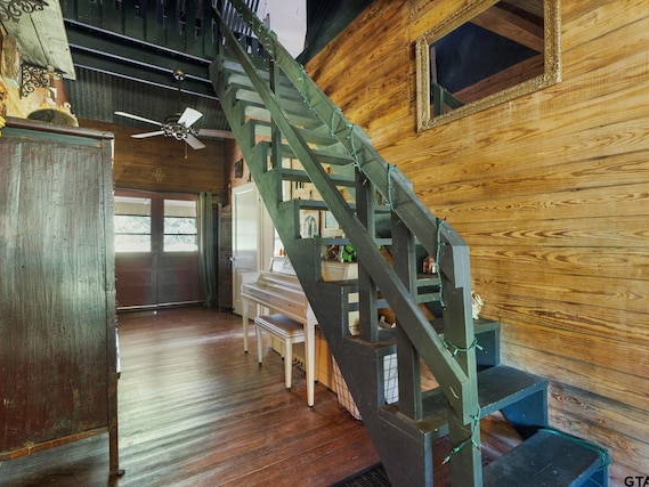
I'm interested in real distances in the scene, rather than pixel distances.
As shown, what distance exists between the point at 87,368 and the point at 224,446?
0.94 metres

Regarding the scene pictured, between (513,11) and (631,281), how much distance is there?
1.52 metres

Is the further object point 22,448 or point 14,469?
point 14,469

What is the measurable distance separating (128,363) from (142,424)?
4.63ft

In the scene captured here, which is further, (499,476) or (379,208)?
(379,208)

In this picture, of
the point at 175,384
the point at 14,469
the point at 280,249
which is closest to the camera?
the point at 14,469

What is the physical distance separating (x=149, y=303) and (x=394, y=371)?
5.81 m

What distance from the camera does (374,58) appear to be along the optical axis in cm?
274

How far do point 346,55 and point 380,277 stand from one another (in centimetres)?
266

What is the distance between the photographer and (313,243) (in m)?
1.68

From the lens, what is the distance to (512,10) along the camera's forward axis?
71.7 inches

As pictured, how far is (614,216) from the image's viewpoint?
147 cm

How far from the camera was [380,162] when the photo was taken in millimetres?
1231

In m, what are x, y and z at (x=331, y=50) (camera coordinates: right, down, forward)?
(0.06, -1.96, 3.31)

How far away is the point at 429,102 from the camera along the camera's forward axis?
2279mm

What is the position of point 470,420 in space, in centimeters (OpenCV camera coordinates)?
(45, 54, 101)

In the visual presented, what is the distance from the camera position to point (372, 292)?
138 cm

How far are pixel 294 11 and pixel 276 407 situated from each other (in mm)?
3870

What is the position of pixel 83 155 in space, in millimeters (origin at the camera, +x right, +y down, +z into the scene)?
(-1243, -453, 1642)

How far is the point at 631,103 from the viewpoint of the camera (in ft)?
4.66

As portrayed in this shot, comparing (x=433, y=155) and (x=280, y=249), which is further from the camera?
(x=280, y=249)

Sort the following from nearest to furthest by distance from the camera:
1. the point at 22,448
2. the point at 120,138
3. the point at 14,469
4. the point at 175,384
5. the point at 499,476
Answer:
the point at 499,476
the point at 22,448
the point at 14,469
the point at 175,384
the point at 120,138

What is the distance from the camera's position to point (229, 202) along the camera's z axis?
7.02 meters
